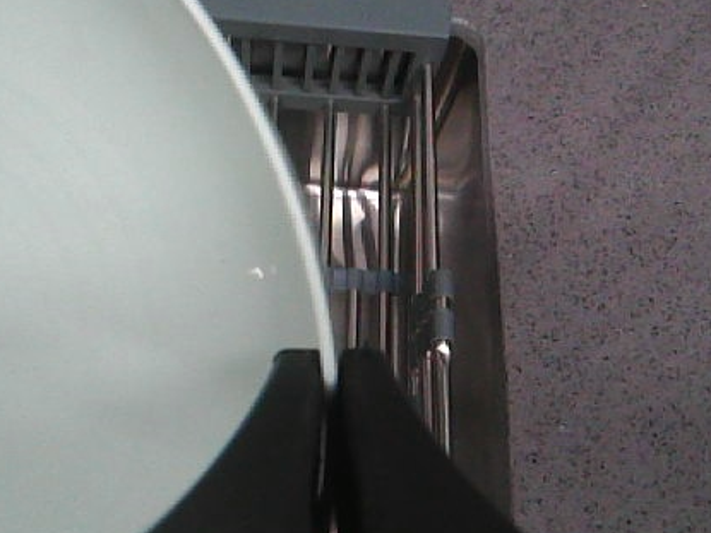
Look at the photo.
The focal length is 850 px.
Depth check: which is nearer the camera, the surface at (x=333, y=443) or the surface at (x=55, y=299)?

The surface at (x=333, y=443)

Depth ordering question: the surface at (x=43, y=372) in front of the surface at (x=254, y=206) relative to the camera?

No

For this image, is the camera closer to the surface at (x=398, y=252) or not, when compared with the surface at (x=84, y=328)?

No

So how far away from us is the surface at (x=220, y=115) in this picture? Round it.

Around 6 inches

